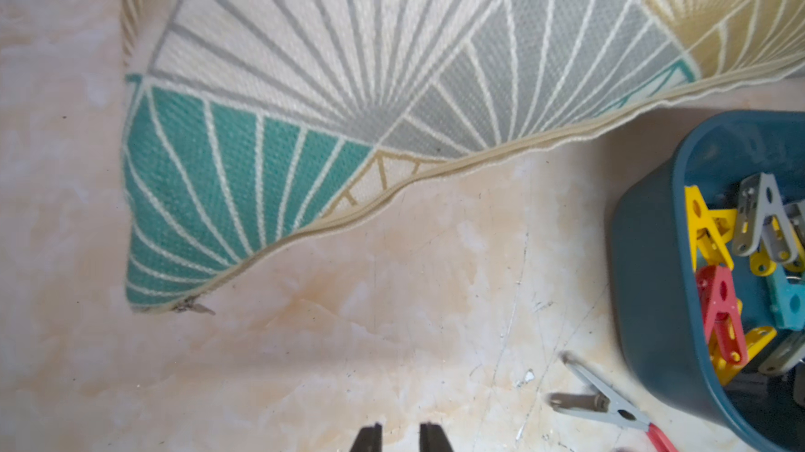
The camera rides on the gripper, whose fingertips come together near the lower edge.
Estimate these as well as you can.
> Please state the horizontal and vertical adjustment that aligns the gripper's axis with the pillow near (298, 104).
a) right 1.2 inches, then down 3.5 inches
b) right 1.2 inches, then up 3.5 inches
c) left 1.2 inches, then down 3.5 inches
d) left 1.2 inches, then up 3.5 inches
d) left 1.2 inches, then up 3.5 inches
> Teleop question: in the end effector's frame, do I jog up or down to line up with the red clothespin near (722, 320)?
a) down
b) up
a) down
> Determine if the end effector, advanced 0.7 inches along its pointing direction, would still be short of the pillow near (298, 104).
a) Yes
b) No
a) Yes
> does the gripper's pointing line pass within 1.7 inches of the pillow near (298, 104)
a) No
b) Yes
a) No
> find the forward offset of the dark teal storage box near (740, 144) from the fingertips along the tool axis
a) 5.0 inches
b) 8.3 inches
a) 5.0 inches
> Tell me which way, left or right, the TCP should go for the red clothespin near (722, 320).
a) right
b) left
a) right
